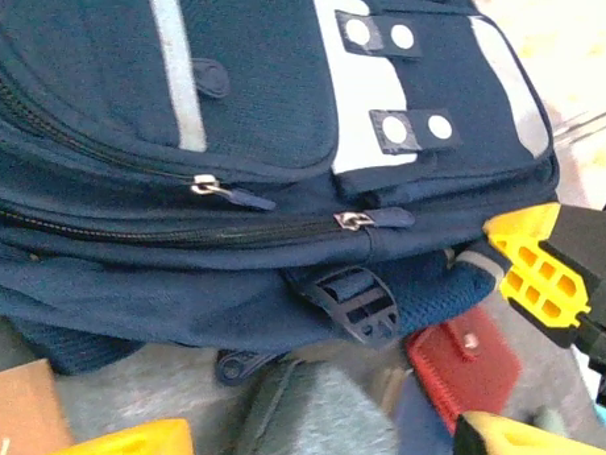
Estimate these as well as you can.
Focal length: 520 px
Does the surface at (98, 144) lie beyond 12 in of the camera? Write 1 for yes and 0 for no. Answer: 0
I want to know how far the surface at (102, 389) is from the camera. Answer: That's 18.8 cm.
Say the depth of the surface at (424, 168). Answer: Somewhere near 27.5 cm.
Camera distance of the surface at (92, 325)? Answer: 15.5 cm from the camera.
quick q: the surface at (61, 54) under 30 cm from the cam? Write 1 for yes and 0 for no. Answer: 1
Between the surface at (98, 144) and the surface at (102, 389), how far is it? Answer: It's about 9.6 cm.
